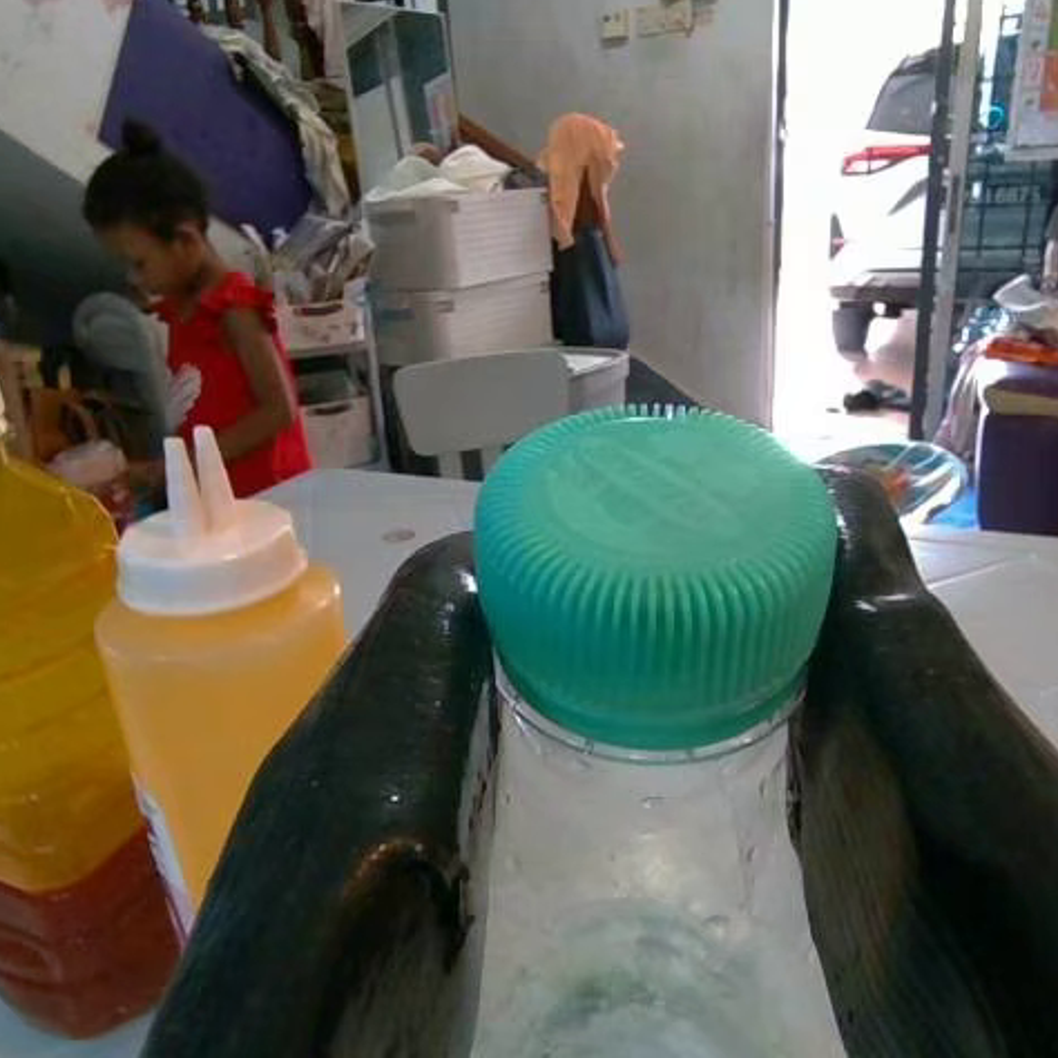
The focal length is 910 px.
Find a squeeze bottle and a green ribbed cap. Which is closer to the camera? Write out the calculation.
Squeeze bottle: at (224, 623), depth ≈ 18.4 cm
Green ribbed cap: at (655, 545), depth ≈ 6.7 cm
Compare the depths: 6.7 < 18.4
Answer: green ribbed cap
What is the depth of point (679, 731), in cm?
6.7
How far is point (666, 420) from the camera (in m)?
0.081
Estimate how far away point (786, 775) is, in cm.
7.9
